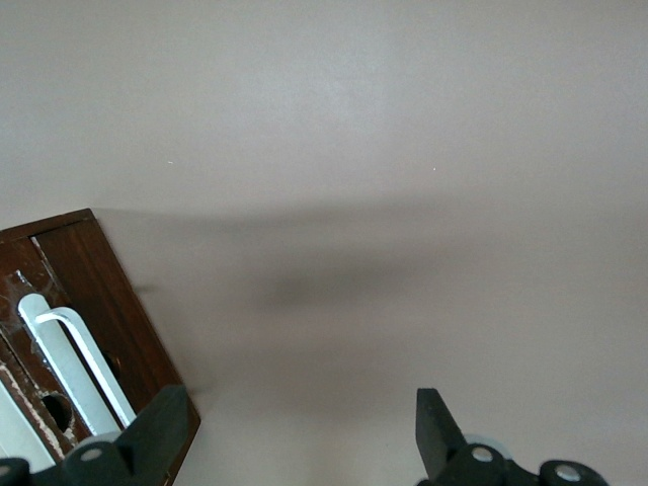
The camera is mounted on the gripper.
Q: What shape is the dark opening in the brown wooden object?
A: Round
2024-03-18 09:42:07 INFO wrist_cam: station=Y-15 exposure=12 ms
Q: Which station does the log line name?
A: Y-15
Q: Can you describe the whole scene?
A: Most of the view is a plain, pale grey surface with soft shadows across the middle. At the left is part of a worn, dark brown wooden object with a white handle fixed to it. Two black gripper fingers reach in from the bottom edge, one on each side.
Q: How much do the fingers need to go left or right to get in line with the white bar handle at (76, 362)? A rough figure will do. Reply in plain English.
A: Roughly 24 centimetres to the left for the white bar handle at (76, 362).
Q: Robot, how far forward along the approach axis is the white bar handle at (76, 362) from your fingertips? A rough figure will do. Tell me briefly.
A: Still 21 centimetres.
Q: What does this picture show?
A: A dark brown wooden object with a white handle sits on a plain pale surface, with two black gripper fingers at the bottom of the view.
